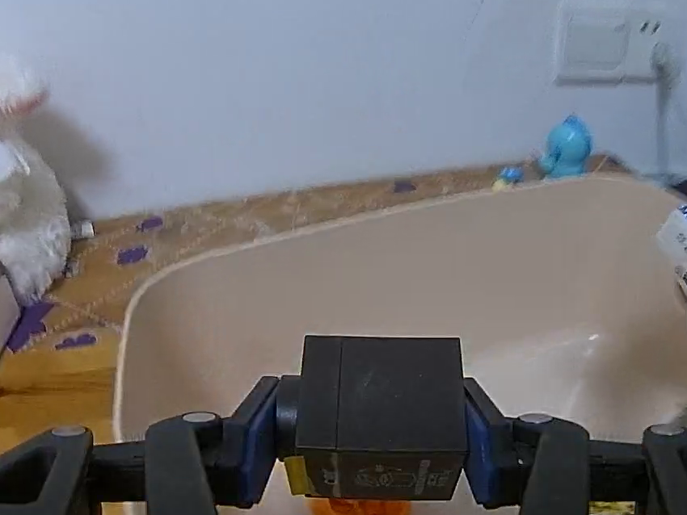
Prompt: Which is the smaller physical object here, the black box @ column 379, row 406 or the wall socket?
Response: the black box

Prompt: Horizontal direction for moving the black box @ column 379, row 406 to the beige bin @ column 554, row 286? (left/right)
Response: right

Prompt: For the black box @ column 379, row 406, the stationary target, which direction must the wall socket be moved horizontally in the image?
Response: left

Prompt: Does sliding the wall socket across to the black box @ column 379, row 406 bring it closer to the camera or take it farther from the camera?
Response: closer

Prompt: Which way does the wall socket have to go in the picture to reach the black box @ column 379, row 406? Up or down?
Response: down

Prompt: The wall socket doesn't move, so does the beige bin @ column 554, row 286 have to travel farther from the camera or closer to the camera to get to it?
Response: farther

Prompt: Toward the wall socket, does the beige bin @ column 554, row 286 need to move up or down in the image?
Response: up

